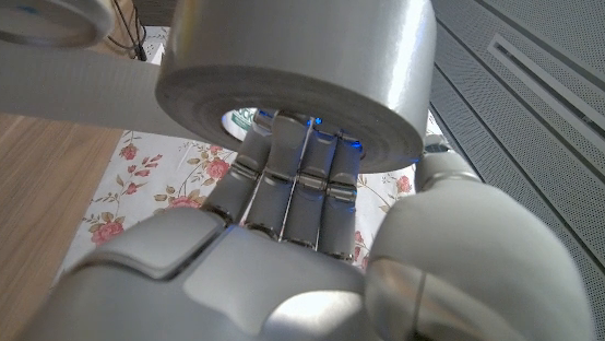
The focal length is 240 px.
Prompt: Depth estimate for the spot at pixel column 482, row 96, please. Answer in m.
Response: 1.417 metres

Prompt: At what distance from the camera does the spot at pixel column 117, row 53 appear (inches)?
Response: 22.8 inches

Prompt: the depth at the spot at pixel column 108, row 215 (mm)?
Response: 454 millimetres

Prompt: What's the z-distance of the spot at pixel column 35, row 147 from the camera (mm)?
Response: 365 millimetres

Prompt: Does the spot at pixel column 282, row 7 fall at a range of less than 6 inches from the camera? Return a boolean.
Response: true

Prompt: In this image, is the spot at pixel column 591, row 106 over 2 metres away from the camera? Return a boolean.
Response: false

